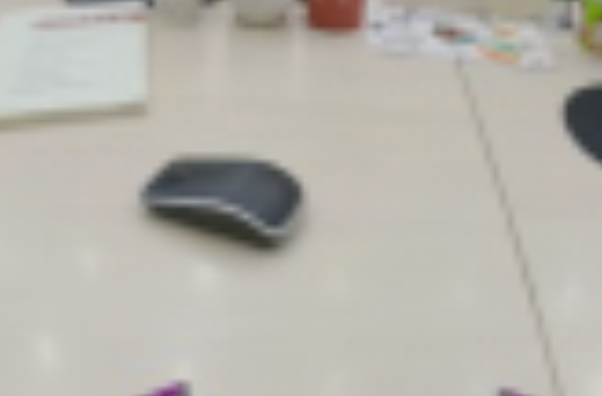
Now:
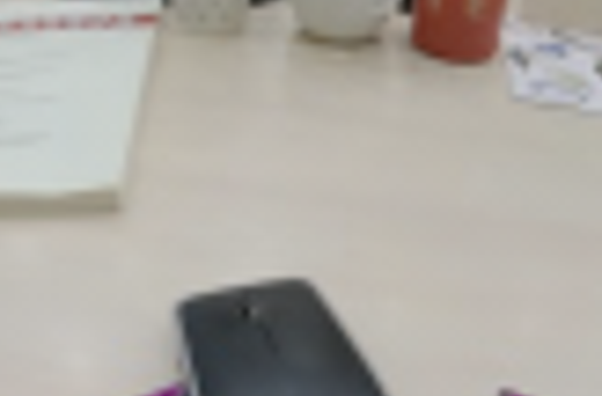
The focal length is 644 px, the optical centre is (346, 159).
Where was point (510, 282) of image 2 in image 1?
[353, 134]
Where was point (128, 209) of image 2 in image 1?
[151, 114]
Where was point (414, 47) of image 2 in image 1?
[308, 23]
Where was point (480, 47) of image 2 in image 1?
[349, 21]
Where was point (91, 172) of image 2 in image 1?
[129, 93]
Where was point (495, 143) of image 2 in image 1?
[354, 73]
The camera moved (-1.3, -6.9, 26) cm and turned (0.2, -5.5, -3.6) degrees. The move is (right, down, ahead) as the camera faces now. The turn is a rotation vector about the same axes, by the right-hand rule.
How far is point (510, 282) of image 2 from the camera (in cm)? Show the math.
Match in image 1: (353, 134)
Lens distortion: too large to triangulate
Depth ≈ 26.8 cm
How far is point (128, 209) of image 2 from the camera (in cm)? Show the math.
Match in image 1: (151, 114)
Lens distortion: too large to triangulate
Depth ≈ 28.8 cm
